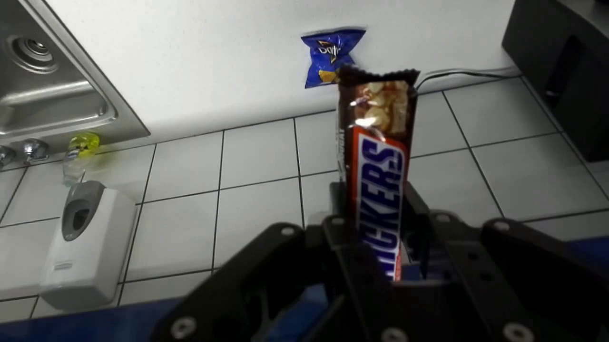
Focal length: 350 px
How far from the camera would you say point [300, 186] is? around 83.1 cm
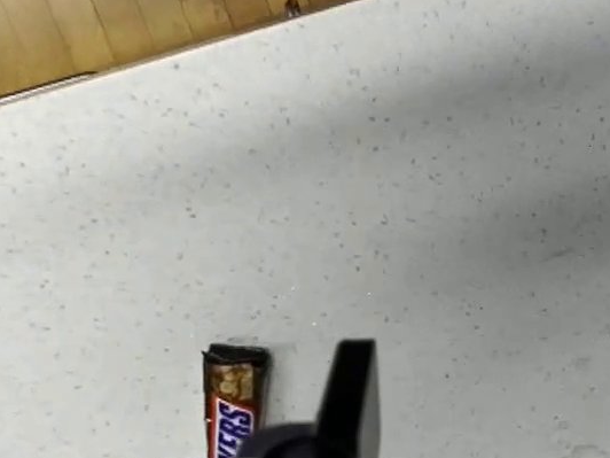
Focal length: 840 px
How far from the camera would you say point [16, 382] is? around 48.3 cm
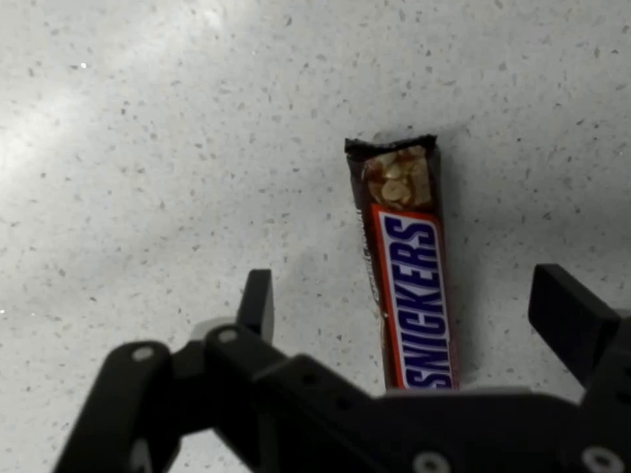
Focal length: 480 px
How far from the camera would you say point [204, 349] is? around 11.2 cm
